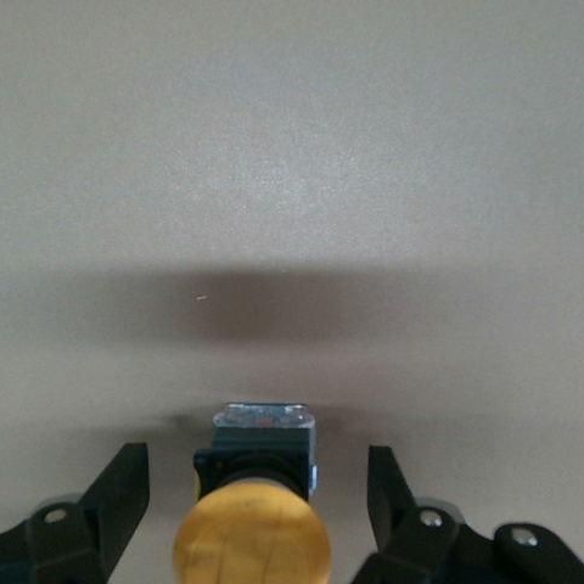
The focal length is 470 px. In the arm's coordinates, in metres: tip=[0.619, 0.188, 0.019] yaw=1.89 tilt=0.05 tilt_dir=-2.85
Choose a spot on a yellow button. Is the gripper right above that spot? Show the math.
Yellow button: pixel (247, 534)
Where the gripper would land: (261, 465)
Gap right in the picture ≈ 0.000 m
Gap up in the picture ≈ 0.005 m (measured in the arm's xy plane; from this camera angle, the point appears below the landing spot)
Picture right, in the arm's axes = (cos(yaw), sin(yaw)) = (cos(1.89), sin(1.89)) = (-0.314, 0.949)
Picture up, in the arm's axes = (-sin(yaw), cos(yaw)) = (-0.949, -0.314)
Move = gap right × picture right + gap up × picture up = 0.000 × (-0.314, 0.949) + 0.005 × (-0.949, -0.314) = (-0.005, -0.002) m
Goal = tip + move = (0.619, 0.188) + (-0.005, -0.002) = (0.614, 0.186) m
Length of the move = √((-0.005)² + (-0.002)²) = 0.005 m
Lined up (within 0.02 m)? 0.005 < 0.02, so yes
